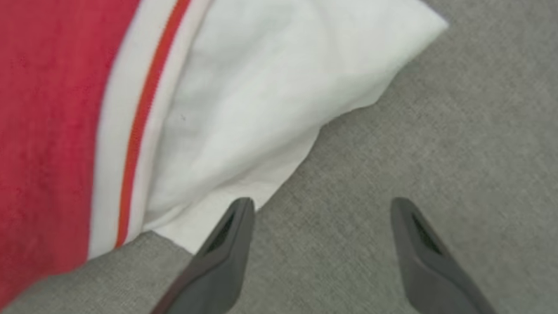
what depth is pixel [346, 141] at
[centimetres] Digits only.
15
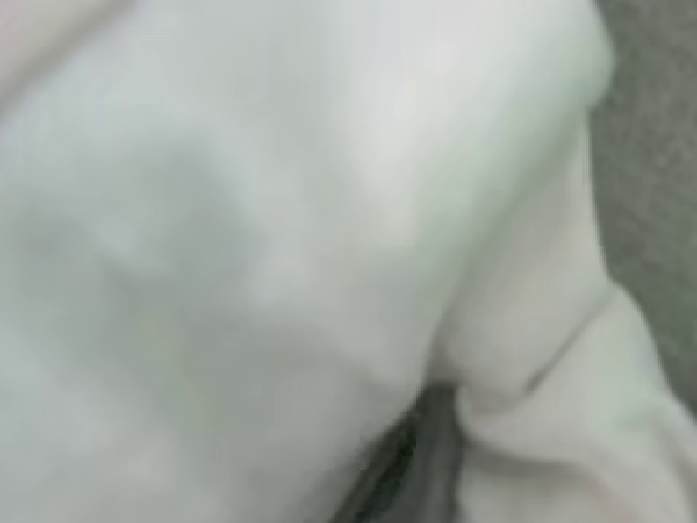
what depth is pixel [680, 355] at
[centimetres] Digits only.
8
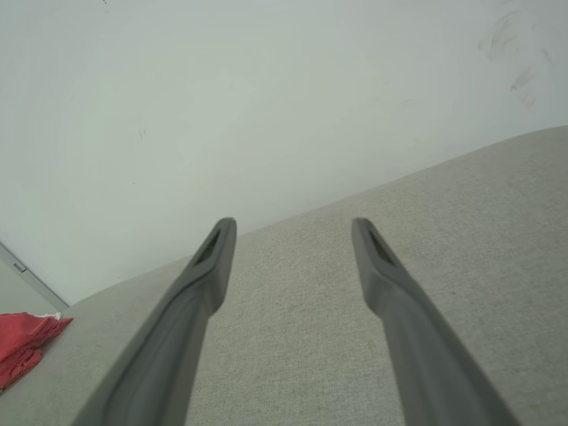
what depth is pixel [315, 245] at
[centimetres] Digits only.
39
